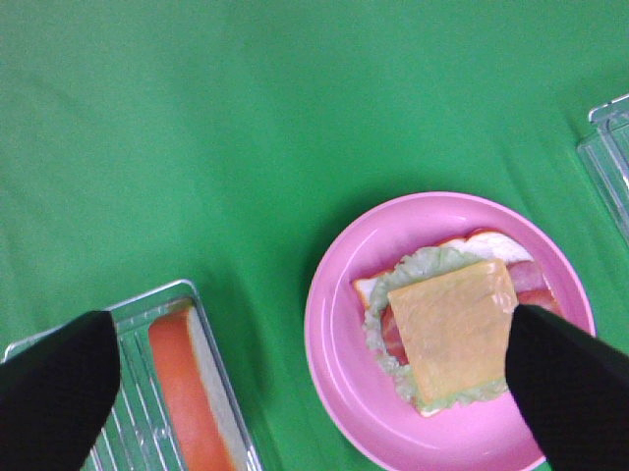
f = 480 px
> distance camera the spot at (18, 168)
approx. 15.3 inches
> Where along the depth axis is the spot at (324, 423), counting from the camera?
approx. 14.4 inches
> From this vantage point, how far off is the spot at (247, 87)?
approx. 16.0 inches
